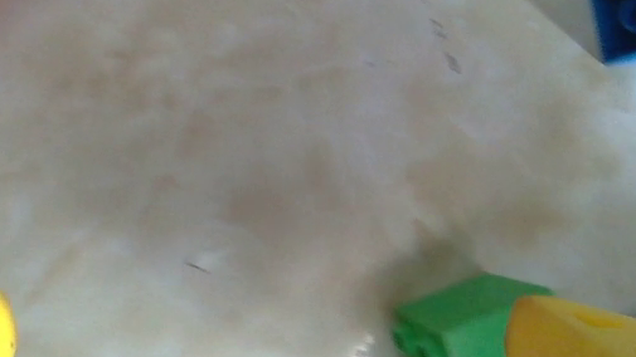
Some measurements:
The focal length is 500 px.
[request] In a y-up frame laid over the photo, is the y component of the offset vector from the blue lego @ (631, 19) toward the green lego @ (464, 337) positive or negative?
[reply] negative
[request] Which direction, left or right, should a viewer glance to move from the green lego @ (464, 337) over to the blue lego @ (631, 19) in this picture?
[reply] right
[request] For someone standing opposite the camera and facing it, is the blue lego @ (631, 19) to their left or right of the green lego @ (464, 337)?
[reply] left
